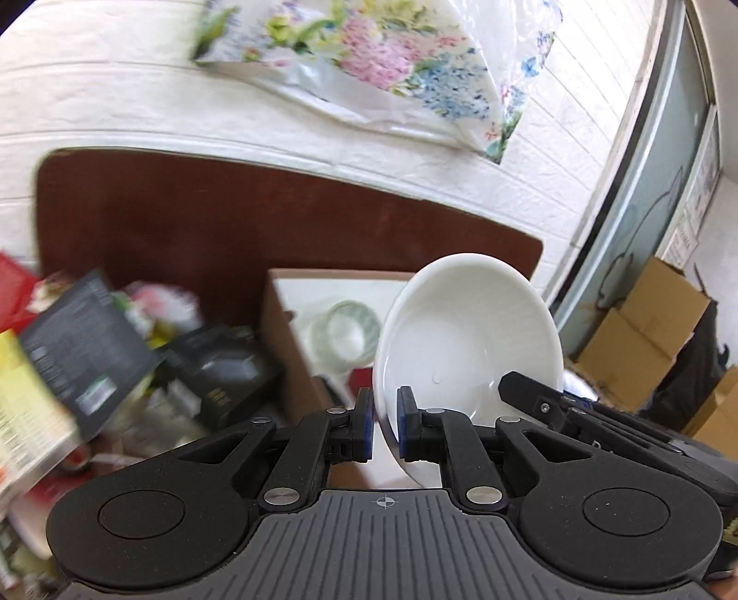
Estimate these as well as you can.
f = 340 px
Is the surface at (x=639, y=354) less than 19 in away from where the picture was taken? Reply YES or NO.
NO
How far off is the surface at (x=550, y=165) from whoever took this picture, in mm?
615 mm
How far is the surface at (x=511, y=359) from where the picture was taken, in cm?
18.0 cm
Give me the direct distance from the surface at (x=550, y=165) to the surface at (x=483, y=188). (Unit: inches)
8.1 in
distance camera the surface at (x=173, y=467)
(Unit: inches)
2.5 in
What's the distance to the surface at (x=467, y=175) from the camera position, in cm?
53.2 cm
